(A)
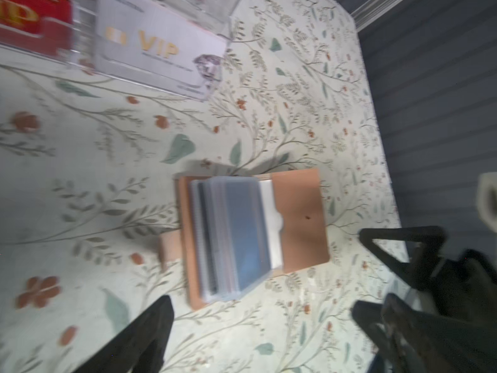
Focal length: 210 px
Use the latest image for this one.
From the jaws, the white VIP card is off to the left as seen in the photo.
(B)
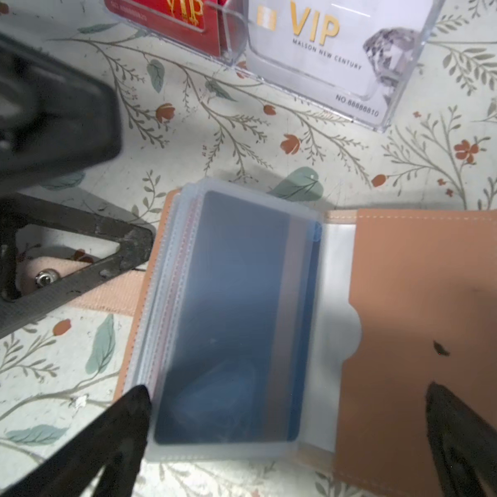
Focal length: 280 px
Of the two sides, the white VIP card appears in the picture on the right.
